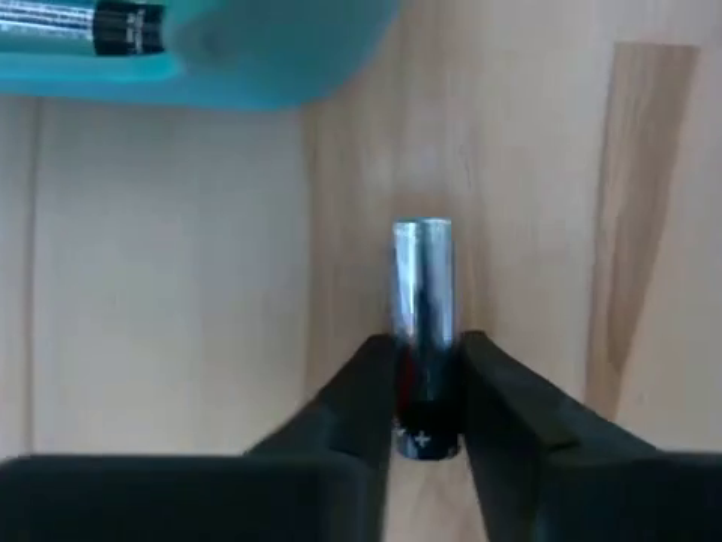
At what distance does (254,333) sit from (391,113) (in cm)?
4.7

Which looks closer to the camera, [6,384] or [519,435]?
[519,435]

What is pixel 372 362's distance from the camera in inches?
3.39

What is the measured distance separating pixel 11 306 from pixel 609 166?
113mm

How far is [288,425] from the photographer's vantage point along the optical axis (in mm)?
66

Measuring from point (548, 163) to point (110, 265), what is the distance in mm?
82

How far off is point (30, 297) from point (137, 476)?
0.071 m

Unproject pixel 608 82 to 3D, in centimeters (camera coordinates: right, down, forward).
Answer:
(4.5, -3.4, 8.7)

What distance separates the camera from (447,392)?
0.090 m

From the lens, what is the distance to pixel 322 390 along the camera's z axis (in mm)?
76

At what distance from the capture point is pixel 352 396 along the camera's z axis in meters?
0.074

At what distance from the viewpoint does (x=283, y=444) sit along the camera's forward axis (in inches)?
2.37

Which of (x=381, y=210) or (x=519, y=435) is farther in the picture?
(x=381, y=210)

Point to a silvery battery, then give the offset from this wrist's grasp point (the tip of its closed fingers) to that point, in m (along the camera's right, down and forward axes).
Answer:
[423,286], offset (-0.002, -0.017, -0.019)

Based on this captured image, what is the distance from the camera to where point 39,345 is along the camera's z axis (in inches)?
3.57

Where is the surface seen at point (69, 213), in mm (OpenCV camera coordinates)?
(-53, -10, 88)

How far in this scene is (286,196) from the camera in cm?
8.8
